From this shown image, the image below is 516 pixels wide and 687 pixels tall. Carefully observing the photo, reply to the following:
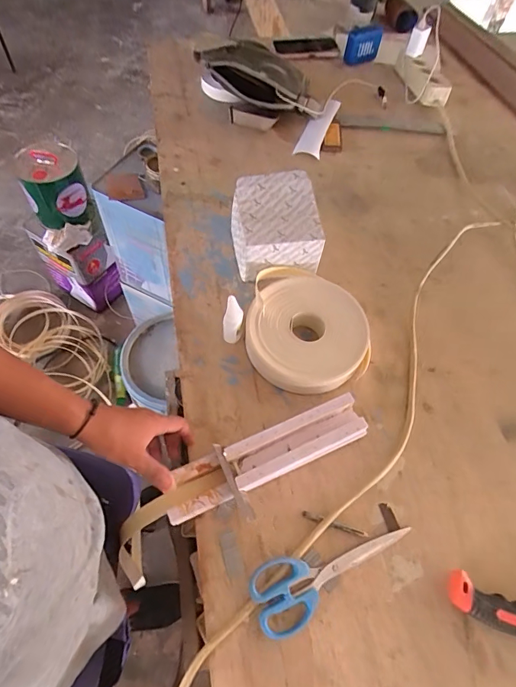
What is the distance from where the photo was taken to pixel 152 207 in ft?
3.15

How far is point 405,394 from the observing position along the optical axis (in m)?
0.60

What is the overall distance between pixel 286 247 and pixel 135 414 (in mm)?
332

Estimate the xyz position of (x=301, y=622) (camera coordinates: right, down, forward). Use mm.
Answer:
(48, 307, 447)

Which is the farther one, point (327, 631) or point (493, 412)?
point (493, 412)

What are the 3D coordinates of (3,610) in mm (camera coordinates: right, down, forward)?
(-162, 170, 258)

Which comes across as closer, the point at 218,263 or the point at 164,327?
the point at 218,263

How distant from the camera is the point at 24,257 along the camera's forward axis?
5.750 feet

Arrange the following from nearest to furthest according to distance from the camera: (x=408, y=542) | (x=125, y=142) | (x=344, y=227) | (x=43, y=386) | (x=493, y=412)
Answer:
(x=43, y=386), (x=408, y=542), (x=493, y=412), (x=344, y=227), (x=125, y=142)

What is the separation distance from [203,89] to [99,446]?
870mm

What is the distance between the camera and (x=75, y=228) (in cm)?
137.6

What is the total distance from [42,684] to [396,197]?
89.7cm

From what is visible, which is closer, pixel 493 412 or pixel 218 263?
pixel 493 412

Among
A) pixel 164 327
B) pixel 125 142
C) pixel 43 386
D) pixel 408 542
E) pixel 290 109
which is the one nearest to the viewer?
pixel 43 386

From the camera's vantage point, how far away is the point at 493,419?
58.8cm

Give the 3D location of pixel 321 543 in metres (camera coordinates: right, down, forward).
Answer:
(0.077, 0.243, 0.493)

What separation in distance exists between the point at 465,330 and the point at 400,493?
0.30m

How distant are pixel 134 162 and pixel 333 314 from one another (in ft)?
2.46

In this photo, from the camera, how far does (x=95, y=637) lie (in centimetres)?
44.4

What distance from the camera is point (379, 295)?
2.257 feet

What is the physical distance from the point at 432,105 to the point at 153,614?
4.941 ft

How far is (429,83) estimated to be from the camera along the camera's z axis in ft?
3.23

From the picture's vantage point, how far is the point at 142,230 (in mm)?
1006
